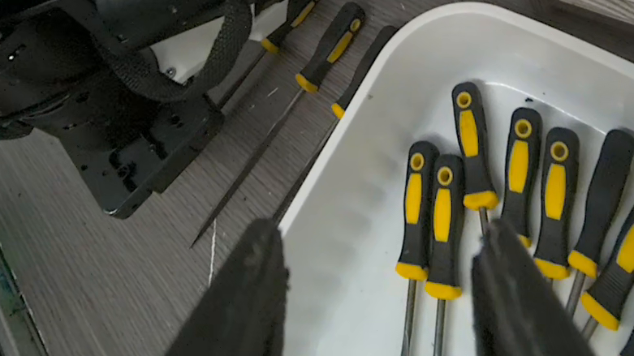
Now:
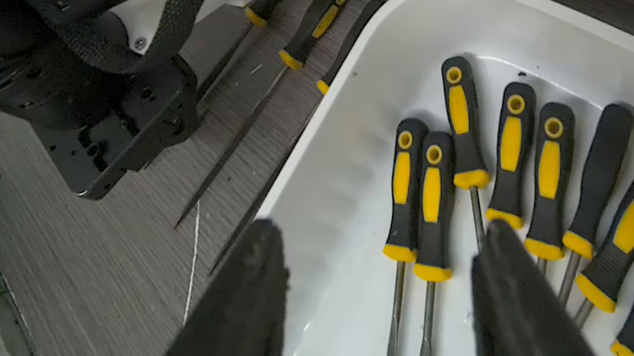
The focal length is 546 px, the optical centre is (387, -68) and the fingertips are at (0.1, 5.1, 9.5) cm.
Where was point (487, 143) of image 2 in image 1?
[496, 166]
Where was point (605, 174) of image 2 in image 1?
[609, 197]
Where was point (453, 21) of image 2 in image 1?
[463, 48]
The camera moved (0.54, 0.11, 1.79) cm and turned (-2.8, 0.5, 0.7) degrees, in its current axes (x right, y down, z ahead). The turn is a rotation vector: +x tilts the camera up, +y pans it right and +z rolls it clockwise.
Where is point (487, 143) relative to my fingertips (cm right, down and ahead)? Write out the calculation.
In image 1: (496, 166)
Lens distortion: small, but non-square pixels can throw off triangulation
Estimated depth: about 27.1 cm
Right of the camera: about 5.0 cm
Down from the camera: about 9.8 cm
From the fingertips = (right, down, depth) - fingertips = (5.0, 9.8, 27.1) - (0.1, 5.1, 9.5) = (4.9, 4.7, 17.6) cm
If I closed now, would that point be between the fingertips? no
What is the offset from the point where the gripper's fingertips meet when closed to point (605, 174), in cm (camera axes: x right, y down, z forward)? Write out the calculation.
In image 1: (609, 197)
Lens distortion: small, but non-square pixels can throw off triangulation
Estimated depth: about 23.1 cm
Right of the camera: about 9.3 cm
Down from the camera: about 9.6 cm
From the fingertips = (right, down, depth) - fingertips = (9.3, 9.6, 23.1) - (0.1, 5.1, 9.5) = (9.2, 4.5, 13.6) cm
If I closed now, would that point be between the fingertips? no
